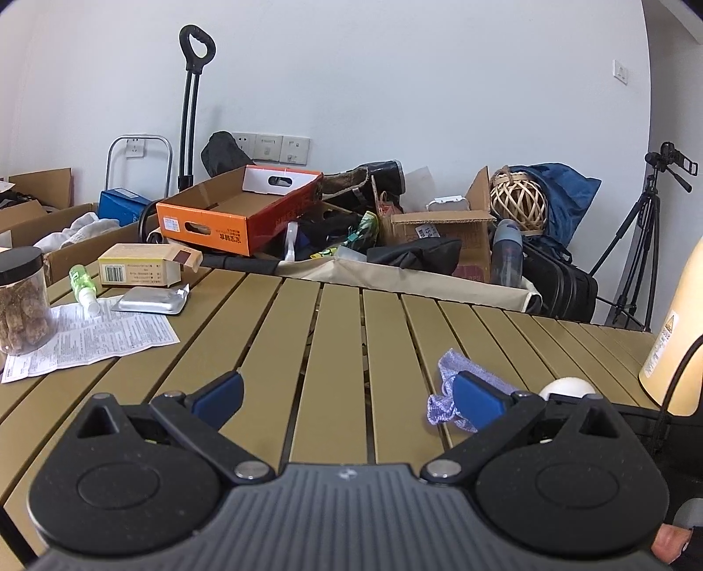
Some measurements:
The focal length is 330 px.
How far does the spot at pixel 586,266 sit from the cluttered cart located at 396,272? Reply in plain English.
Answer:
Taking depth into account, the cluttered cart located at 396,272 and the spot at pixel 586,266 are 0.992 metres apart.
Please report the distance between the lens and the green bottle located at 84,286. Reply in plain English.
Answer:
From the viewpoint of this photo, the green bottle located at 84,286 is 0.316 metres away.
Which is more close to camera, the foam located at 567,387 or the paper leaflet located at 97,338? Reply in plain English.
Answer:
Of the foam located at 567,387 and the paper leaflet located at 97,338, the shallower in depth is the foam.
is the spot at pixel 392,404 behind the spot at pixel 484,178 depth-wise
Answer:
No.
Measure how far the green bottle located at 84,286 and the foil pack located at 152,301 are from each other. Reply in plain English.
Answer:
The distance from the green bottle located at 84,286 to the foil pack located at 152,301 is 0.104 metres.
Estimate the real-world distance between the small carton located at 141,266 and the foam located at 567,387. Reply in plain English.
Answer:
Straight-line distance, the small carton located at 141,266 to the foam located at 567,387: 0.504 metres.
The spot at pixel 392,404 from the paper leaflet located at 97,338, distance? Reply in plain English.
Answer:
The distance separating the spot at pixel 392,404 and the paper leaflet located at 97,338 is roughly 0.305 metres.
What's the depth to the cluttered cart located at 396,272? Reply in plain English.
Answer:
The image puts the cluttered cart located at 396,272 at a depth of 0.540 metres.
